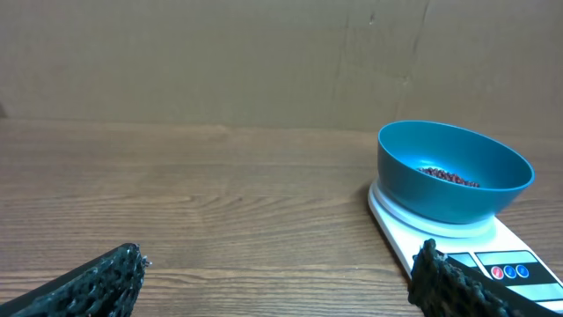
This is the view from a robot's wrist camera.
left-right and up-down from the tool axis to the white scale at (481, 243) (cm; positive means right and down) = [22.4, 15.3]
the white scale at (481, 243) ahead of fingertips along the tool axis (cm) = 17.5
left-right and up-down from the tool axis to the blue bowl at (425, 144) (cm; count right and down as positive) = [20.9, 9.3]
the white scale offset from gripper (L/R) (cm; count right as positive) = 22.4
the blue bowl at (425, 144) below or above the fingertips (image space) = above
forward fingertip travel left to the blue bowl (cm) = 31.6
